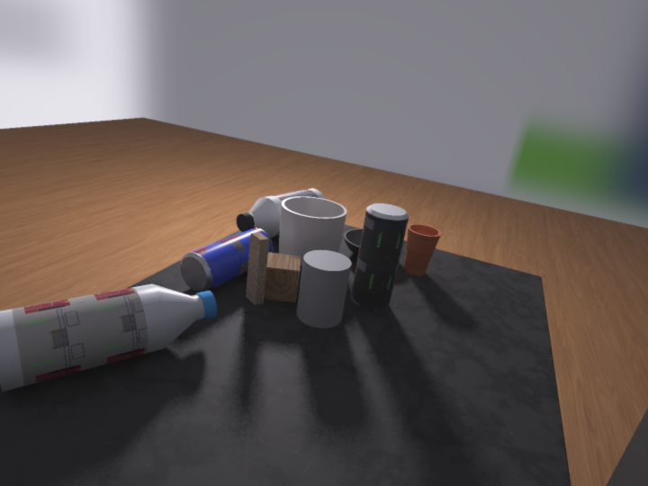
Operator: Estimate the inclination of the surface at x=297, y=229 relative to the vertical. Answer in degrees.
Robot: 1
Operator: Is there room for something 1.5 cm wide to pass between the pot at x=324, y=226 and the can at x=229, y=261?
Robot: yes
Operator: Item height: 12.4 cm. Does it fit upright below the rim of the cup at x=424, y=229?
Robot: no
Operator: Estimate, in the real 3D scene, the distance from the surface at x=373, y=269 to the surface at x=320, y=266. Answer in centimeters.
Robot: 8.1
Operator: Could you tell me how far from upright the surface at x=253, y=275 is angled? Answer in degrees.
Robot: 1
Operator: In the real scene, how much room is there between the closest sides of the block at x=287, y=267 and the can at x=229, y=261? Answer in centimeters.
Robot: 2.1
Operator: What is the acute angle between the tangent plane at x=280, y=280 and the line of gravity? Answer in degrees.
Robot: 0
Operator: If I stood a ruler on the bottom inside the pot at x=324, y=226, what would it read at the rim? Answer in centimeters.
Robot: 7.6
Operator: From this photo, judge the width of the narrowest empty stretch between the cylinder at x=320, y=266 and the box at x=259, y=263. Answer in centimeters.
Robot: 4.4
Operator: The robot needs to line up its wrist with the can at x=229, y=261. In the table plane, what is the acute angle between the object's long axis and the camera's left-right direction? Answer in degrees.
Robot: 59
